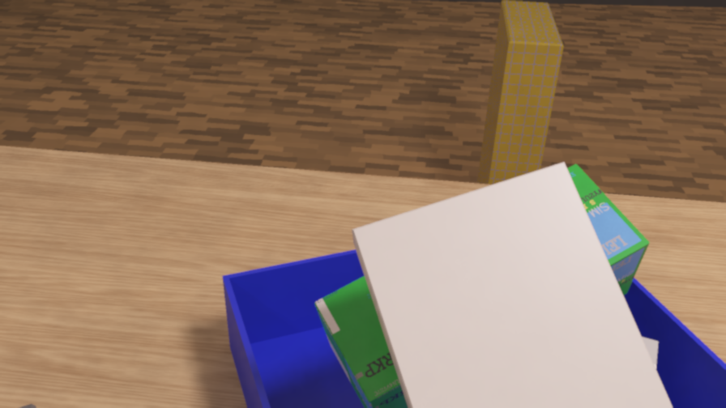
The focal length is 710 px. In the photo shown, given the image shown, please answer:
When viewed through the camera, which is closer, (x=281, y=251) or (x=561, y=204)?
(x=561, y=204)

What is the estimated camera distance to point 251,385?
47.1 centimetres

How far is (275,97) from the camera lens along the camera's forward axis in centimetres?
271.6

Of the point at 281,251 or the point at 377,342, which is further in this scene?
the point at 281,251

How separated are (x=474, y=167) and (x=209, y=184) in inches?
63.62

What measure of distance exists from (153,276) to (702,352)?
45.8 cm

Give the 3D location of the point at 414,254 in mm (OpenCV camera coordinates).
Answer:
(25, 25, 347)

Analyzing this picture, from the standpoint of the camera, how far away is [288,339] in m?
0.581

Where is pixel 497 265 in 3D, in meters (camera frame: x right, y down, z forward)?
(0.066, 0.030, 0.345)

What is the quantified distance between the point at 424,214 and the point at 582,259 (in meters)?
0.080

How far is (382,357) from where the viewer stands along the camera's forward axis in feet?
1.323

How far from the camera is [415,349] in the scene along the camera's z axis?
0.334 meters

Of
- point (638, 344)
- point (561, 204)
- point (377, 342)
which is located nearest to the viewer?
point (638, 344)

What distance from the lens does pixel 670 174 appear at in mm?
2300

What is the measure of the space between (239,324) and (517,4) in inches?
57.04

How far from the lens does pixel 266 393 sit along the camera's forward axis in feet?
1.749

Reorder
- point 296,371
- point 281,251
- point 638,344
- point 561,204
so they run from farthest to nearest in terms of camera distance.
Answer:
point 281,251, point 296,371, point 561,204, point 638,344

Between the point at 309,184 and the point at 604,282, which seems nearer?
the point at 604,282

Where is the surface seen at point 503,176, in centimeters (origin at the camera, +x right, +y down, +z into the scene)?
(33.9, -6.7, 170.1)

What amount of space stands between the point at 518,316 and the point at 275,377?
0.871 ft

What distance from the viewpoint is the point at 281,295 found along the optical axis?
22.06 inches

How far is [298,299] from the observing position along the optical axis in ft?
1.866

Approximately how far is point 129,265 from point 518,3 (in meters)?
1.355
